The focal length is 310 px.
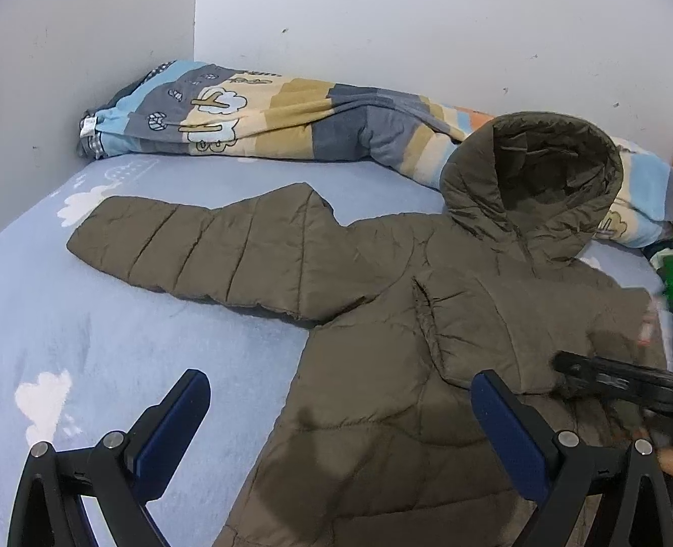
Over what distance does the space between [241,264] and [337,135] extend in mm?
357

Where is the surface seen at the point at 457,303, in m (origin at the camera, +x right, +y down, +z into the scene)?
(0.100, 0.024, 0.242)

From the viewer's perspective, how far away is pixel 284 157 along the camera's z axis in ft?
1.865

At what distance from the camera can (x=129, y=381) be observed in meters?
0.227

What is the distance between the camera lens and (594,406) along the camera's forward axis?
7.84 inches

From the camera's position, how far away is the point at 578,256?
1.535 ft

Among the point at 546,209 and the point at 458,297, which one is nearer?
the point at 458,297

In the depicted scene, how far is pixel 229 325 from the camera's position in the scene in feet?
0.945

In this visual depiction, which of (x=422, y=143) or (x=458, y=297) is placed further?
(x=422, y=143)

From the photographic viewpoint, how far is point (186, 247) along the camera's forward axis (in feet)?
1.113

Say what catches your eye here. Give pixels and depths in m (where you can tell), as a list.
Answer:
- white wall (444, 10)
- hood (535, 182): 0.429 m
- olive-brown quilted hooded puffer coat (394, 348): 0.247 m

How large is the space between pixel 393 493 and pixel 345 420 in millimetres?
63

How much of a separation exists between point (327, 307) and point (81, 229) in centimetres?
37.8

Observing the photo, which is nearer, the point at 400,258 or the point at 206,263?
the point at 206,263

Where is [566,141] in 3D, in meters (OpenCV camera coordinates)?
(0.336, -0.197, 0.333)

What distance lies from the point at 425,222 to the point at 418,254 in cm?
7.1

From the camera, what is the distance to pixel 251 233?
338 mm

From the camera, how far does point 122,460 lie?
2.14 inches
